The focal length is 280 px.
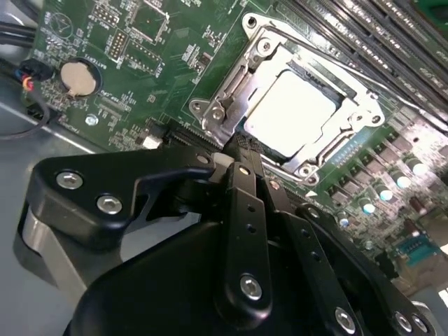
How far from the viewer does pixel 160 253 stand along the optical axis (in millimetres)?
68

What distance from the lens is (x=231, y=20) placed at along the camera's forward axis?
144 mm

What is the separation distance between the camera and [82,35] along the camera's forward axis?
0.499ft

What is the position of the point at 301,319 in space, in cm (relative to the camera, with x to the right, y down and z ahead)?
(2.0, 3.8, 6.8)

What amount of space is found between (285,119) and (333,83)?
0.109 feet

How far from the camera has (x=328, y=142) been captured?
172 millimetres

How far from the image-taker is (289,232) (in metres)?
0.09

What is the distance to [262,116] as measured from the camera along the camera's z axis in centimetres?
16.3

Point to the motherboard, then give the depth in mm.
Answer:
[140,41], 152 mm

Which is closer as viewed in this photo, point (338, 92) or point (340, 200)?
point (338, 92)

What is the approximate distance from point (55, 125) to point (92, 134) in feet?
0.08

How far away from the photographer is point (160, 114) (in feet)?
0.57

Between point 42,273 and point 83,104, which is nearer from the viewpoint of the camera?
point 42,273

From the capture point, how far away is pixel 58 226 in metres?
0.07

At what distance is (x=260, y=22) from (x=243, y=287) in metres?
0.13

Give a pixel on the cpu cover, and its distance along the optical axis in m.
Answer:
(350, 134), 0.170 m

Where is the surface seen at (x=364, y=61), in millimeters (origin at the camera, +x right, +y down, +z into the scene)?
(77, -57, 148)

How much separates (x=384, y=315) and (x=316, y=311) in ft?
0.09

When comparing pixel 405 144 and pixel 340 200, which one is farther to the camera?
pixel 340 200
